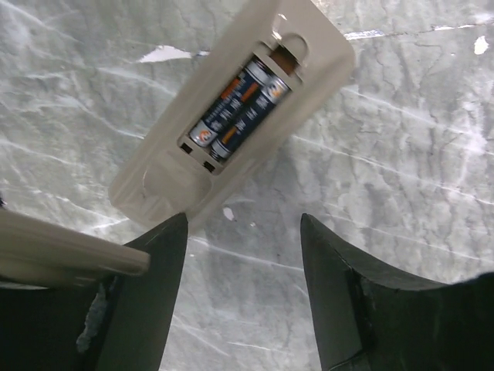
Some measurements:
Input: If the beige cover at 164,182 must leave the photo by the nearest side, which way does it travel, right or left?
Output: Left
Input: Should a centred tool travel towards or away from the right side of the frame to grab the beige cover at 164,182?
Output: Away from
